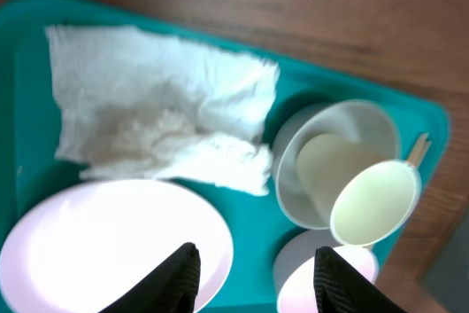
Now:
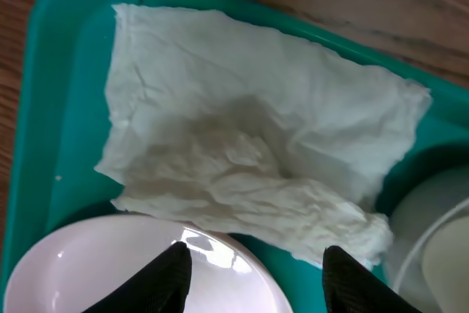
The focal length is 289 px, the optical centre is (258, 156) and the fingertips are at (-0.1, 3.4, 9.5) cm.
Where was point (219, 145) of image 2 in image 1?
[153, 120]
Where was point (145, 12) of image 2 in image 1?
[72, 31]
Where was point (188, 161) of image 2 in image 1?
[133, 135]
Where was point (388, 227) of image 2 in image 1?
[269, 151]
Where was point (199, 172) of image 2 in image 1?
[142, 141]
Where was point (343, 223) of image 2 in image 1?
[243, 155]
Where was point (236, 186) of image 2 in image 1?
[169, 145]
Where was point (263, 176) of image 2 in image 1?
[185, 135]
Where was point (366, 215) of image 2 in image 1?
[256, 146]
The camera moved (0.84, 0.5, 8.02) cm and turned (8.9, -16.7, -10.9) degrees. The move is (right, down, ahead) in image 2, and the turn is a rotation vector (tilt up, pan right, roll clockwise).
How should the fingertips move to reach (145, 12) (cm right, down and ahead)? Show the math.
Same point in image 1: (72, 31)
Lens distortion: small
Without the rotation = (72, 31) rotated by (-8.9, 16.7, 10.9) degrees = (199, 72)
Shift in y = 72 - 12 = 60 px
Pixels from centre = 72 - 156 = -84 px
Depth = (focal length * move down - pixels from centre * move ahead) / shift = (289 * 0.5 - (-84) * 8.02) / 60 = (144.5 - (-673.68)) / 60 = 818.18 / 60 = 13.6 cm
Right of the camera = (x - centre x) * depth / focal length = (145 - 258) * 13.6 / 289 = -5.3 cm
Down from the camera = (y - centre y) * depth / focal length = (12 - 156) * 13.6 / 289 = -6.8 cm
From the fingertips = (right, down, depth) - fingertips = (-5.3, -6.8, 13.6) - (-0.1, 3.4, 9.5) = (-5.2, -10.2, 4.1) cm
If I closed now, would that point be between the fingertips? no
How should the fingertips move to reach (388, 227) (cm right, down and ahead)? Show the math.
Same point in image 1: (269, 151)
Lens distortion: small
Without the rotation = (269, 151) rotated by (-8.9, 16.7, 10.9) degrees = (353, 208)
Shift in x = 353 - 388 = -35 px
Pixels from centre = 353 - 258 = 95 px
Depth = (focal length * move right - pixels from centre * move ahead) / shift = (289 * 0.84 - 95 * 8.02) / (-35) = (242.76 - 761.9) / (-35) = -519.14 / (-35) = 14.8 cm
Right of the camera = (x - centre x) * depth / focal length = (388 - 258) * 14.8 / 289 = 6.7 cm
Down from the camera = (y - centre y) * depth / focal length = (227 - 156) * 14.8 / 289 = 3.6 cm
From the fingertips = (right, down, depth) - fingertips = (6.7, 3.6, 14.8) - (-0.1, 3.4, 9.5) = (6.8, 0.2, 5.3) cm
If I closed now, would that point be between the fingertips? no
